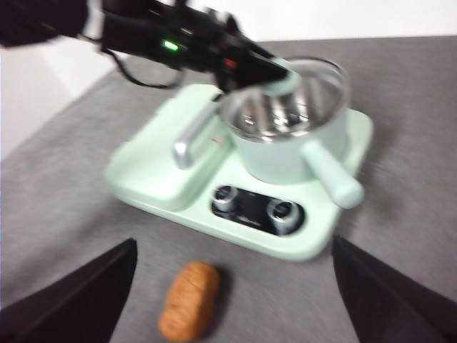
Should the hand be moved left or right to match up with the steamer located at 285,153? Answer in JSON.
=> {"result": "right"}
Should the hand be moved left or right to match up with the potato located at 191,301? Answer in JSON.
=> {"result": "left"}
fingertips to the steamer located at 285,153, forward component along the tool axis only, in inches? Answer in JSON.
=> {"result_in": 10.1}
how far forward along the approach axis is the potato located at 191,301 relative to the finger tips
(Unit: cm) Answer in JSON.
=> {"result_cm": 18.2}
